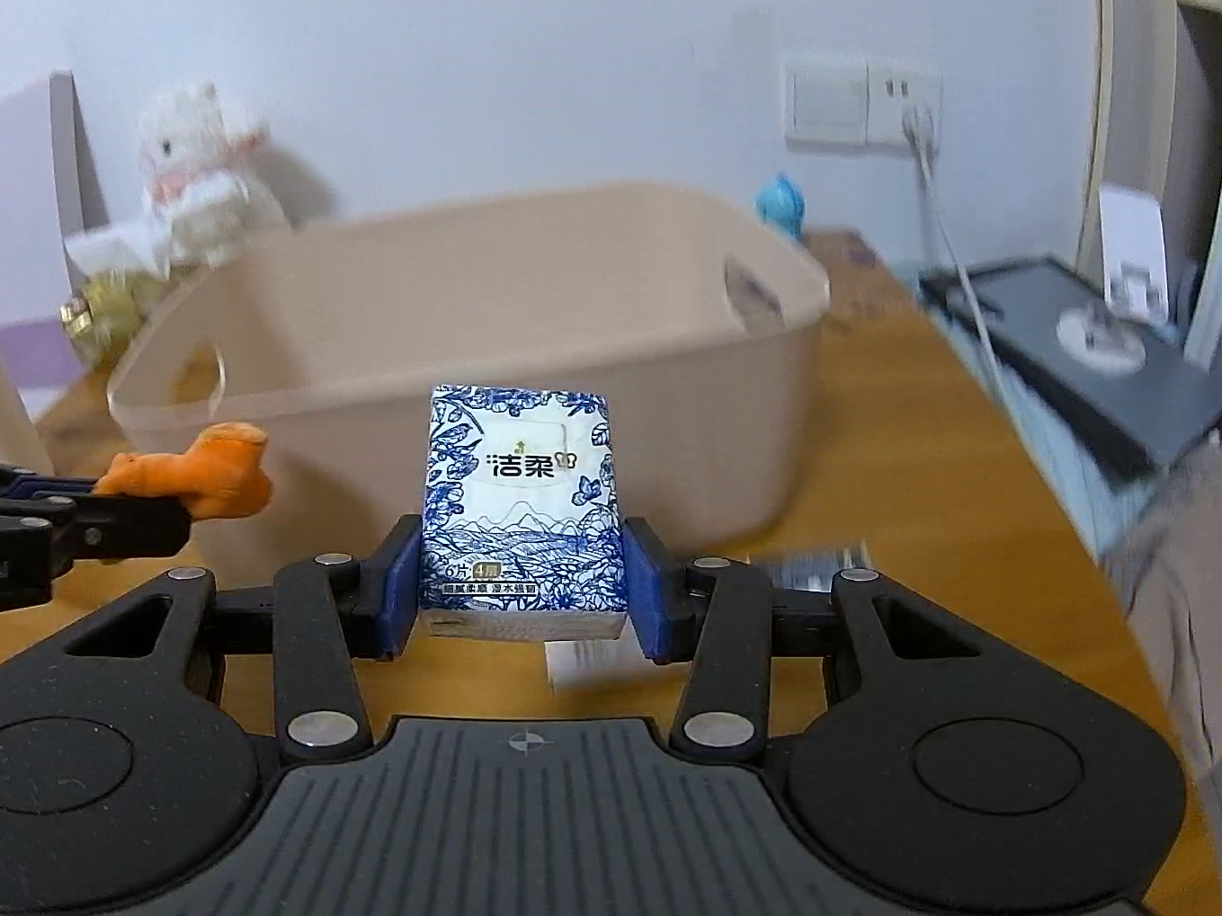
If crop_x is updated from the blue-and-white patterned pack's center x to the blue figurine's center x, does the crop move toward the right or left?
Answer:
right
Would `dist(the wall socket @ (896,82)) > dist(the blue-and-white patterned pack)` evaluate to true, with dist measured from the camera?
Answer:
yes
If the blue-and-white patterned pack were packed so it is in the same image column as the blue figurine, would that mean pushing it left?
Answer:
no
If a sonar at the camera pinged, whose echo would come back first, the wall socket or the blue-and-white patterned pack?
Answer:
the blue-and-white patterned pack
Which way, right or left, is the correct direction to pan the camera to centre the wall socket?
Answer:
right
